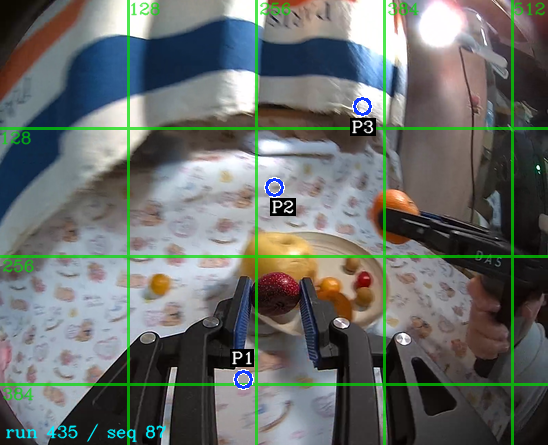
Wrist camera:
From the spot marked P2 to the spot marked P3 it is 184 mm.
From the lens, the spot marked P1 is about 158 mm away.
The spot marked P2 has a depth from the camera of 313 mm.
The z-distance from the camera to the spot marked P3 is 247 mm.
